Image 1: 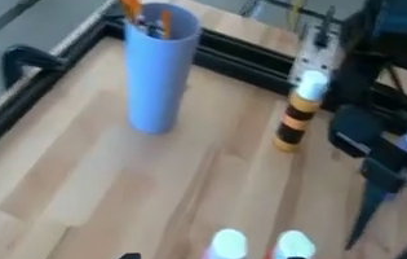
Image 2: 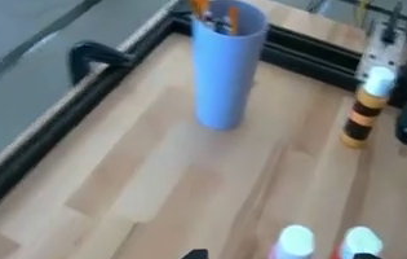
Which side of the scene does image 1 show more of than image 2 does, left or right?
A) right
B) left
A) right
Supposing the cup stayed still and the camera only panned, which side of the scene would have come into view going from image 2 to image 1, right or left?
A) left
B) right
B) right
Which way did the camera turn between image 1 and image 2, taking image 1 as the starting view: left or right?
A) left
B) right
A) left
